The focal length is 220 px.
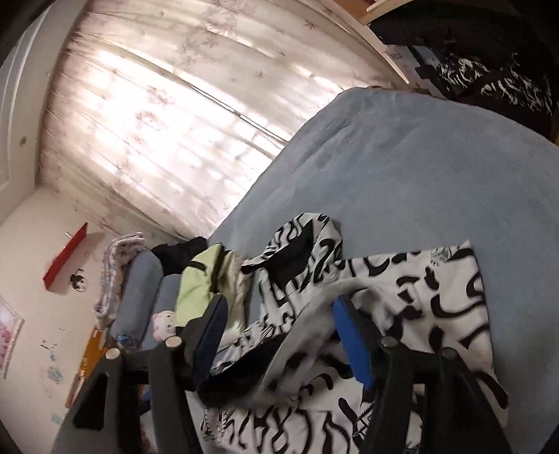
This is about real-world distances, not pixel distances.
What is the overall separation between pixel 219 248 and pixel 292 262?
0.958ft

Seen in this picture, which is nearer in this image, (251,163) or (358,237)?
(358,237)

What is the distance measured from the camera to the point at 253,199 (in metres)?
1.16

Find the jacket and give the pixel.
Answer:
[406, 317]

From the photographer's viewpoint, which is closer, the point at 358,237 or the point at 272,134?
the point at 358,237

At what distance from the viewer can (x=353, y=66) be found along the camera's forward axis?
2.819 ft

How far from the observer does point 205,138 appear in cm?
123.3

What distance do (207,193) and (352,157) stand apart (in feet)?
3.69

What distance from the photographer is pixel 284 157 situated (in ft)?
3.64

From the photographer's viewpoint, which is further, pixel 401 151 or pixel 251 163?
pixel 251 163

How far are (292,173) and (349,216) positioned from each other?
48.7 centimetres

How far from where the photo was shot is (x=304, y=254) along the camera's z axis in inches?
19.49

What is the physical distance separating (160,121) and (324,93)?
0.99 m

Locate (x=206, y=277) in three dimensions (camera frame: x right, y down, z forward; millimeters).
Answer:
(-215, 145, 611)

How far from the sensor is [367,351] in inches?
2.72

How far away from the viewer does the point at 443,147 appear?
0.31 m

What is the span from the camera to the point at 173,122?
3.742ft

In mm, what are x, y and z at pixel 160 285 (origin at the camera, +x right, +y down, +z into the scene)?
(-735, 351, 1191)
